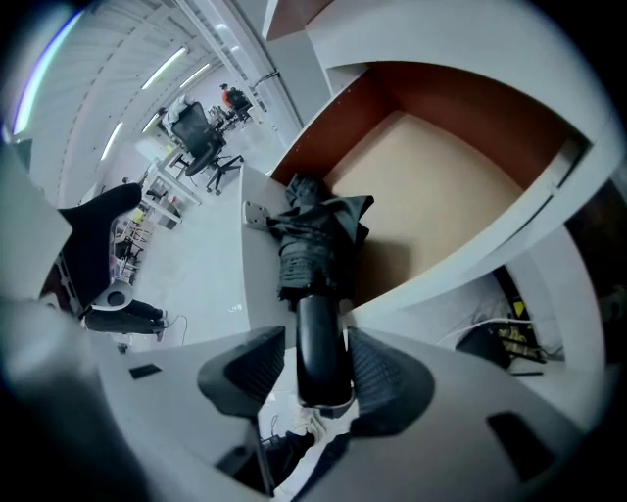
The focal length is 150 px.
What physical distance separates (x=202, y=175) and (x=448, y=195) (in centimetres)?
340.7

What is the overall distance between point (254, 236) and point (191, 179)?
12.247 ft

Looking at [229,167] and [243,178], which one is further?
[229,167]

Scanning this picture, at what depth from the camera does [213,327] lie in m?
0.835

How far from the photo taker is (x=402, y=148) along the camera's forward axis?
0.185 metres

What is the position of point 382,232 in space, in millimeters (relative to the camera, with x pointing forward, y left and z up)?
(193, -93, 29)

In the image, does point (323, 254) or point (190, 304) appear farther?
point (190, 304)

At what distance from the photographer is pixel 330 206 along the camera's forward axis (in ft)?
0.488

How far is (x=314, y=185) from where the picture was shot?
216mm

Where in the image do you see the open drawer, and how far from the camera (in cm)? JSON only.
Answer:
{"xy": [446, 185], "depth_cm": 14.0}

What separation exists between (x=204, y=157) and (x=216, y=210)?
59.9 cm

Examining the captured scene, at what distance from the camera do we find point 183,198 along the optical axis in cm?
218.8

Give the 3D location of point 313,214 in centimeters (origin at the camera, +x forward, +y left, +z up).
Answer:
(14.5, 0.1, 3.9)

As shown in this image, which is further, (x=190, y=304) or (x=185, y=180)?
(x=185, y=180)

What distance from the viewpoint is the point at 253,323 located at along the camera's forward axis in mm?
100

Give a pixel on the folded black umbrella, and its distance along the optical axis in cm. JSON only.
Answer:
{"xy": [315, 241], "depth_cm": 13.5}

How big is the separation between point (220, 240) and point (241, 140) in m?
2.211

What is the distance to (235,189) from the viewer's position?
1.414 m

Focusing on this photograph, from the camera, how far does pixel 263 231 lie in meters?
0.165
